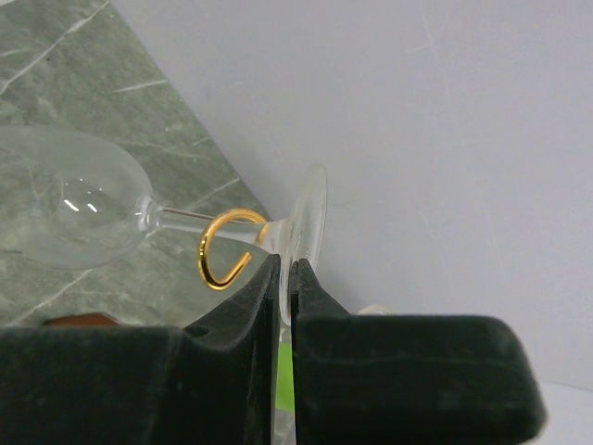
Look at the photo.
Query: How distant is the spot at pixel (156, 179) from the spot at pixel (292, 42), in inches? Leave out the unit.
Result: 8.4
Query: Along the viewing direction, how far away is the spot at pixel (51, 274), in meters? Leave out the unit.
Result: 0.331
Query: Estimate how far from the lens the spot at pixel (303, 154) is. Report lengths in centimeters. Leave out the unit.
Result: 42.3
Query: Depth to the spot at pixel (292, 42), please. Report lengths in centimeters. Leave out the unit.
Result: 32.7
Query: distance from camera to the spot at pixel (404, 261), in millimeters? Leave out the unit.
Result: 474
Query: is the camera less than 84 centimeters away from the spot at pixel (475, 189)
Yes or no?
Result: Yes.
